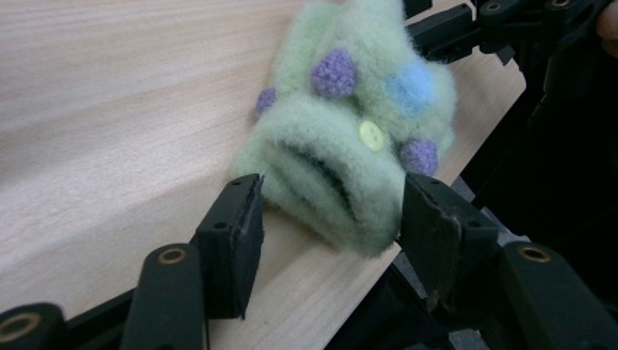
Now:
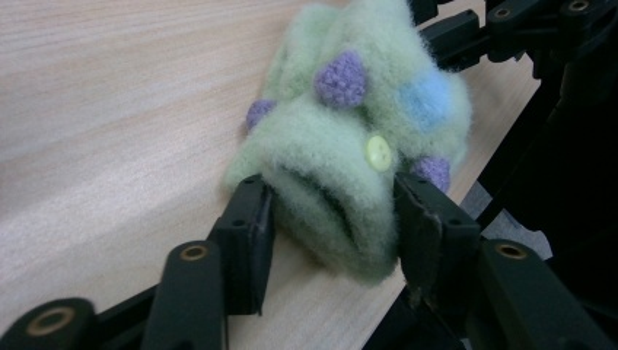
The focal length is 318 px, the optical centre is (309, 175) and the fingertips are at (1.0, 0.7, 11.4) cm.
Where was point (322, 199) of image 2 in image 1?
[320, 174]
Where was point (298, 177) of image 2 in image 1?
[297, 154]
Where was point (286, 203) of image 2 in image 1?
[288, 180]
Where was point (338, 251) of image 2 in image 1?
[337, 223]
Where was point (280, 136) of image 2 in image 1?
[280, 118]
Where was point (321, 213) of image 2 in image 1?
[319, 189]
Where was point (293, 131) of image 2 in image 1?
[291, 114]
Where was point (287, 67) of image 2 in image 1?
[289, 60]
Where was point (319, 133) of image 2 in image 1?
[314, 115]
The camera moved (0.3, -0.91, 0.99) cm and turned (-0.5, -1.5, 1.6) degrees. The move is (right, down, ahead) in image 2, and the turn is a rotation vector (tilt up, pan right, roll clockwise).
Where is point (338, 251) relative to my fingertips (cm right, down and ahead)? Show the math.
Same point in image 1: (337, 223)
Lens distortion: small
With the camera's turn undone = (337, 223) rotated by (0.5, 1.5, -1.6) degrees = (347, 219)
Shift in y = 219 - 251 = -32 px
Pixels from centre = 219 - 175 = 44 px
Depth = (focal length · move down - pixels from centre · move ahead) / shift = (318 · (-0.91) - 44 · 0.99) / (-32) = (-289.38 - 43.56) / (-32) = -332.94 / (-32) = 10.4 cm
Right of the camera = (x - centre x) · depth / focal length = (338 - 309) · 10.4 / 318 = 0.9 cm
Down from the camera = (y - centre y) · depth / focal length = (251 - 175) · 10.4 / 318 = 2.5 cm
Offset = (right, down, depth) - fingertips = (0.9, 2.5, 10.4) - (1.0, 0.7, 11.4) = (-0.1, 1.8, -1.0) cm
Is that point where the fingertips would close? maybe
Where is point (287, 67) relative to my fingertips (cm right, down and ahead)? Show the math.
Same point in image 1: (289, 60)
Lens distortion: small
With the camera's turn undone = (289, 60) rotated by (0.5, 1.5, -1.6) degrees = (294, 58)
Shift in y = 58 - 67 = -9 px, too small to triangulate
Depth ≈ 11.9 cm
Right of the camera = (x - centre x) · depth / focal length = (287 - 309) · 11.9 / 318 = -0.8 cm
Down from the camera = (y - centre y) · depth / focal length = (67 - 175) · 11.9 / 318 = -4.0 cm
Offset = (right, down, depth) - fingertips = (-0.8, -4.0, 11.9) - (1.0, 0.7, 11.4) = (-1.8, -4.7, 0.5) cm
Is that point where the fingertips would close? no
